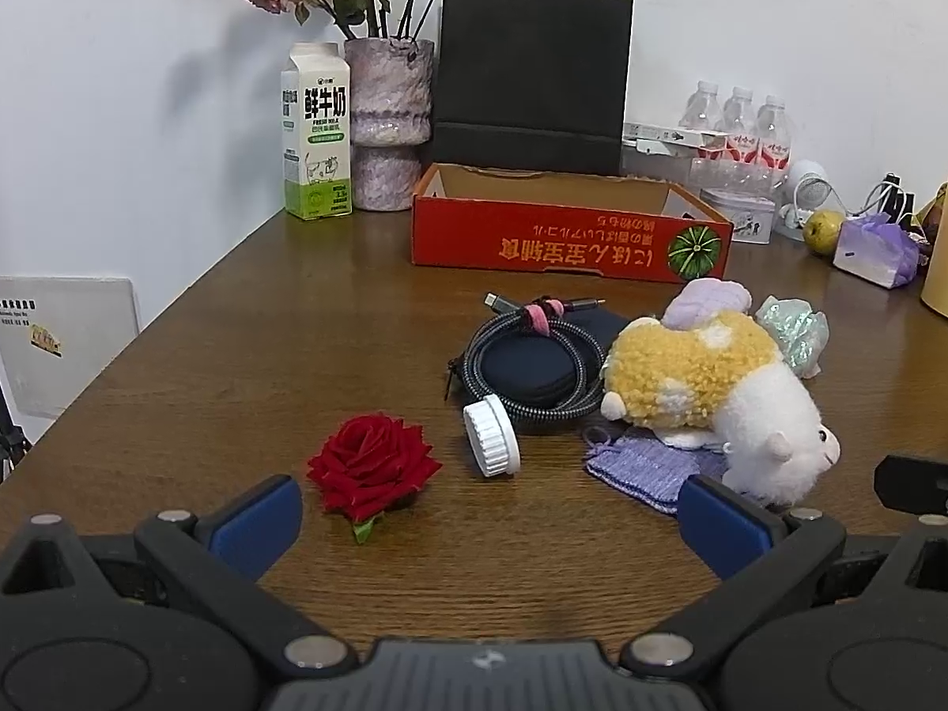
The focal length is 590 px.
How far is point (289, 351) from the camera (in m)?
0.399
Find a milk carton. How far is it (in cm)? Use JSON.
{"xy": [315, 76], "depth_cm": 66.0}
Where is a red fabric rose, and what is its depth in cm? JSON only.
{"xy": [376, 462], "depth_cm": 24.9}
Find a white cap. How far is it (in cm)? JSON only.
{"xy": [491, 433], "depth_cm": 27.1}
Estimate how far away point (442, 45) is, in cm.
69.9
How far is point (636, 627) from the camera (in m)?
0.206
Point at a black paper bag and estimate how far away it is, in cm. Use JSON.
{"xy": [530, 73], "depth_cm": 71.3}
